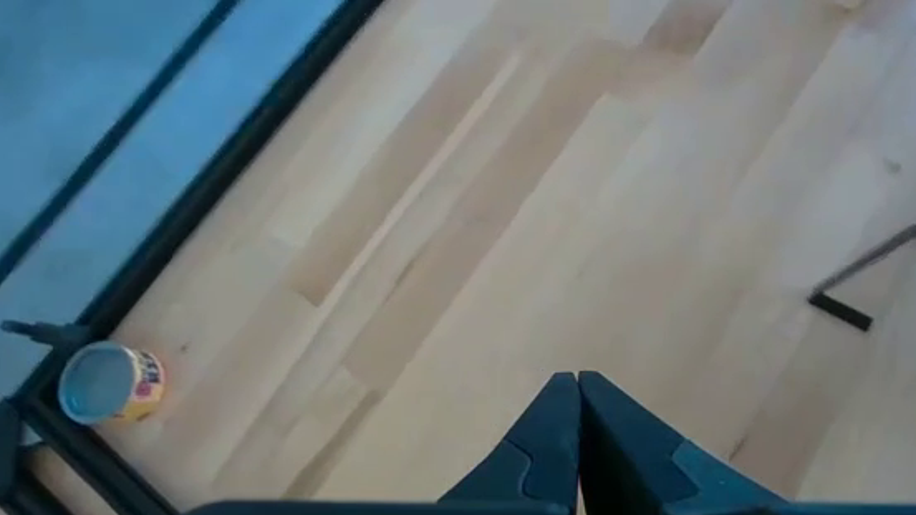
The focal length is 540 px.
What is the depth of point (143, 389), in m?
0.427
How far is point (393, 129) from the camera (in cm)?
48.2
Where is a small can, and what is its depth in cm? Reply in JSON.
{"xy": [113, 381], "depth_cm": 42.1}
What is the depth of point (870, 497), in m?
0.230
